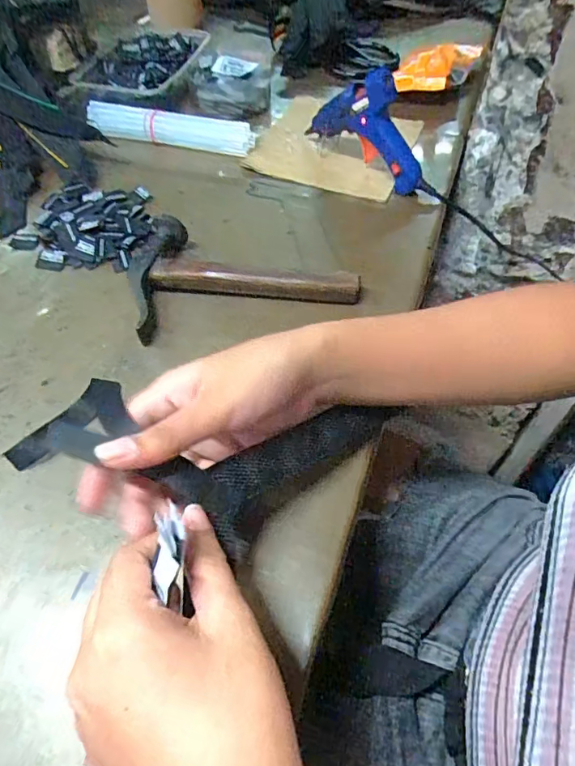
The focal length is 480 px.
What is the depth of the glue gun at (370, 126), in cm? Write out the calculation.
Opposite edges: (317, 112), (424, 184)
True size ≈ 12.4 cm
Apparent size = √((424 - 317)² + (184 - 112)²) = 129 px
Distance = focal length · true size / apparent size = 480 · 12.4 / 129 = 46.1 cm
